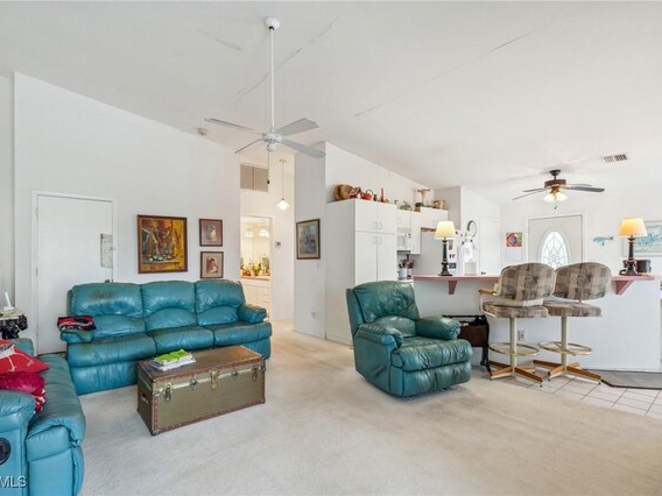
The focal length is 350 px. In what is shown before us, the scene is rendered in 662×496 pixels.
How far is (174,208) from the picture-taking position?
5.35 meters

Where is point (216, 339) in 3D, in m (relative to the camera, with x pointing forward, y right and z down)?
(3.89, -1.28, 1.01)

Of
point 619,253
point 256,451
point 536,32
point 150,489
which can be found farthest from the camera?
point 619,253

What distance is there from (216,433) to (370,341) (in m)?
1.59

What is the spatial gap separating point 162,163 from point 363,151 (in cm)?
309

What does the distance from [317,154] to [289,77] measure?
99cm

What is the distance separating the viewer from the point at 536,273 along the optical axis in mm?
3483

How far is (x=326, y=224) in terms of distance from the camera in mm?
5563

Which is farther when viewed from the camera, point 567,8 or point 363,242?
point 363,242

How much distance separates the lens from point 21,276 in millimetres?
4145

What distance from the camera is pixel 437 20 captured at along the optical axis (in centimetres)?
278

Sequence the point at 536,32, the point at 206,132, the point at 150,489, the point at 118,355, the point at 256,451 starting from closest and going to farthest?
1. the point at 150,489
2. the point at 256,451
3. the point at 536,32
4. the point at 118,355
5. the point at 206,132

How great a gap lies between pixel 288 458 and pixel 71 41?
13.8 ft

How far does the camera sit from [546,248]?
736cm

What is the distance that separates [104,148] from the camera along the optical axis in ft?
15.6

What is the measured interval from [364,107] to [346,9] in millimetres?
1577

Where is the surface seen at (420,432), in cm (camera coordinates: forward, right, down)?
(261, 65, 135)

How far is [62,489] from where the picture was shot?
177 cm

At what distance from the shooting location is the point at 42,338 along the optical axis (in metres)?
4.28

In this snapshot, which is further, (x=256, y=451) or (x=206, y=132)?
(x=206, y=132)

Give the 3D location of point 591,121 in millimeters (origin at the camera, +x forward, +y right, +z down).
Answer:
(4110, 2943, -1432)

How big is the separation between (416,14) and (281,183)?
4.73m

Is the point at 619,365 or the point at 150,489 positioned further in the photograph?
the point at 619,365
